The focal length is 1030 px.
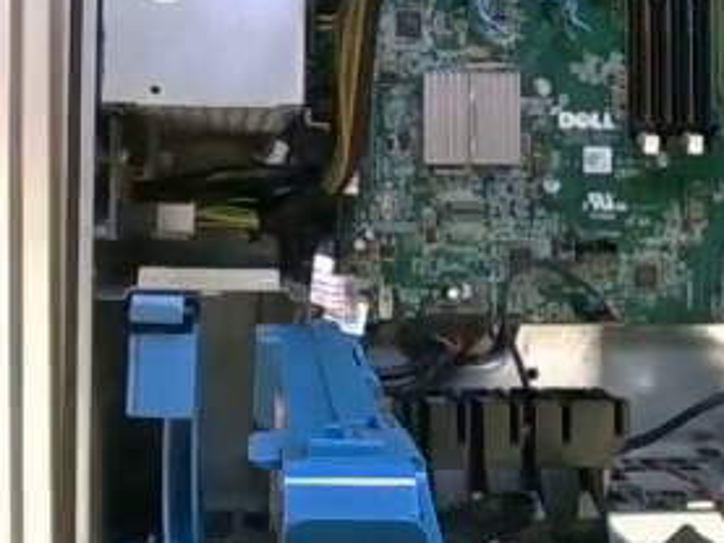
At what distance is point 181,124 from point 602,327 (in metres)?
0.225

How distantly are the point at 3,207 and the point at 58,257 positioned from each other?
0.035 metres

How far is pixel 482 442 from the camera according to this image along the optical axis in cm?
40.7

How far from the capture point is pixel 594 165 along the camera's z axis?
48.2cm

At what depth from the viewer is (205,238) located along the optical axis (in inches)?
15.14

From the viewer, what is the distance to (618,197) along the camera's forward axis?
0.486 m

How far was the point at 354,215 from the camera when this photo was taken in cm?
47.1

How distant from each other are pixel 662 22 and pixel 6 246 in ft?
1.057

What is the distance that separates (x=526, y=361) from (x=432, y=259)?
0.217 ft

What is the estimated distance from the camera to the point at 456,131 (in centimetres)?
46.5

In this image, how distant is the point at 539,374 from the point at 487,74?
14.2 cm

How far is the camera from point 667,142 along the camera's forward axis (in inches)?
19.11

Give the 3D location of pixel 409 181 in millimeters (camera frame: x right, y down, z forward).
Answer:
(21, -42, 473)

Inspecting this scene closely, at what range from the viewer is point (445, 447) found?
40.6 cm

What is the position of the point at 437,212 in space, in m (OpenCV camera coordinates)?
(0.034, -0.028, 0.475)

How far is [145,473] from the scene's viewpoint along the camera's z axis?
36.8 centimetres

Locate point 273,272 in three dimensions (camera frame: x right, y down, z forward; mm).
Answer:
(-29, 0, 327)
